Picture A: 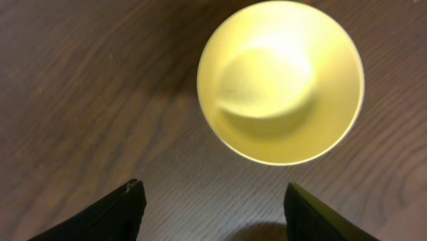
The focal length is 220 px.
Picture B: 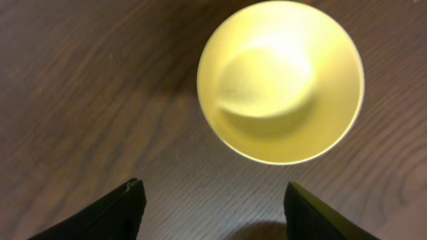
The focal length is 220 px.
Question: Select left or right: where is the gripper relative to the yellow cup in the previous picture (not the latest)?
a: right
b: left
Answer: b

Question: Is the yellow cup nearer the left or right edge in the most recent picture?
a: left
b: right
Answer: b

